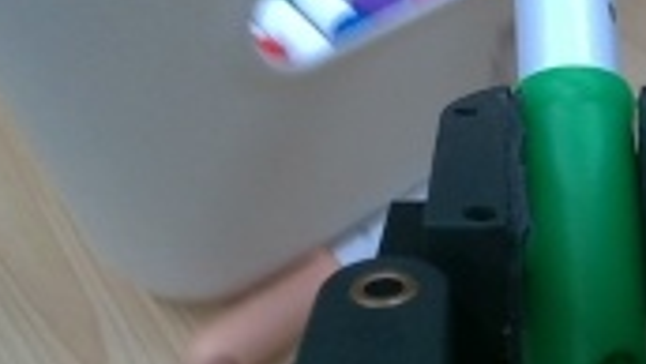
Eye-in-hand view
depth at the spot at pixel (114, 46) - 15.7 centimeters.
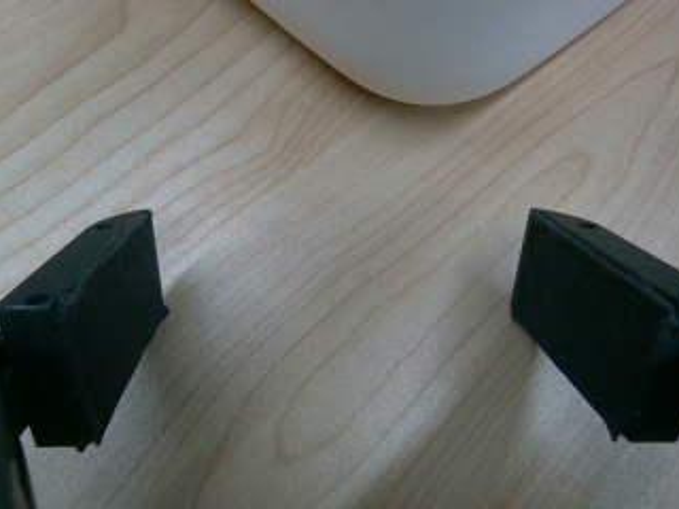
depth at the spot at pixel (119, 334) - 7.4 centimeters.
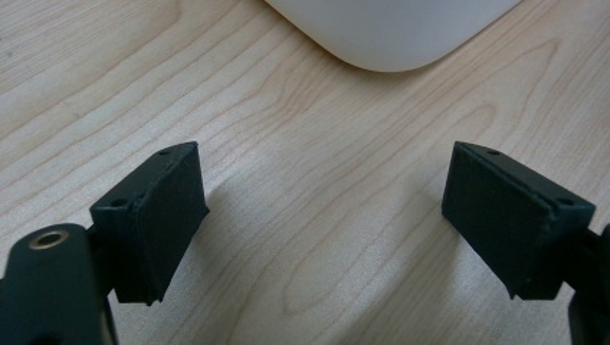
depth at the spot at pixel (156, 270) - 6.8 centimeters.
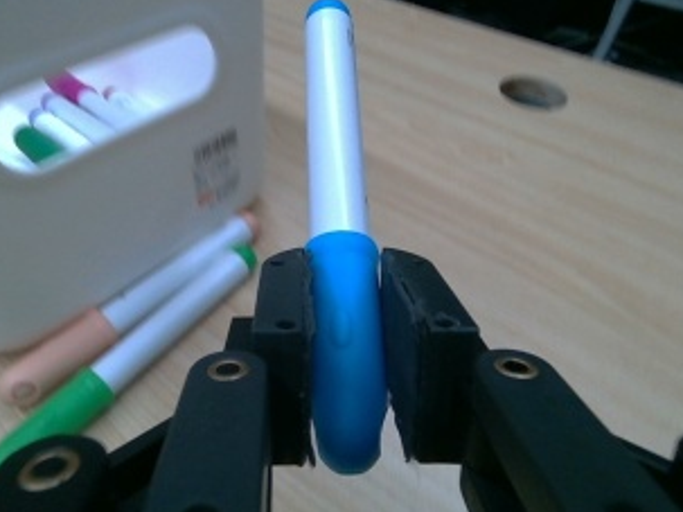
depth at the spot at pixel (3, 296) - 16.4 centimeters.
